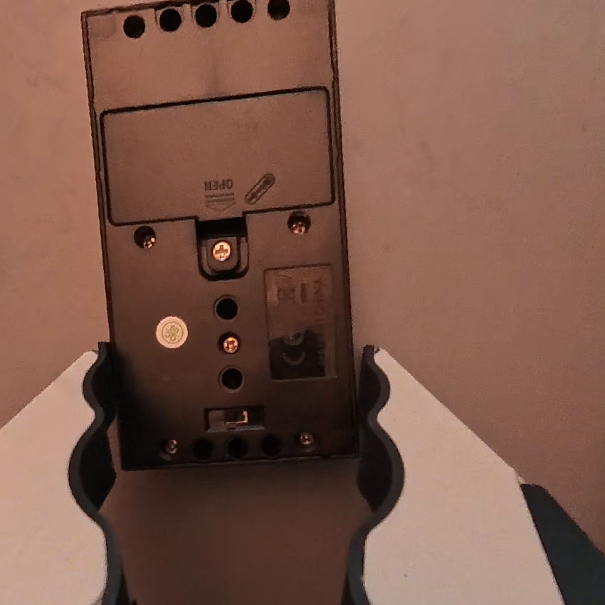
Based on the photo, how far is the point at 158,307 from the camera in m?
0.136

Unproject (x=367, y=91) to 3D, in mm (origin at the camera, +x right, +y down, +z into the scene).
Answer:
(15, -52, 164)

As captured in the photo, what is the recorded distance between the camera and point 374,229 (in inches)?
6.30

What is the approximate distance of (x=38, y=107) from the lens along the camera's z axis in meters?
0.160

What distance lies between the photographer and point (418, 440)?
100 mm

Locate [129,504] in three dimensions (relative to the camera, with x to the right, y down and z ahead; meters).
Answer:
(-0.049, 0.057, 0.149)

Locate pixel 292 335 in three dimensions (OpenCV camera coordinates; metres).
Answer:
(-0.004, 0.009, 0.136)

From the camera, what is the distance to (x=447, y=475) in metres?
0.092

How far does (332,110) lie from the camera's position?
0.144 meters

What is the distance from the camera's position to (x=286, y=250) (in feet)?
0.455

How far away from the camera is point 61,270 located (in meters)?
0.155

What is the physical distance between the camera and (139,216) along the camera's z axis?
138 mm
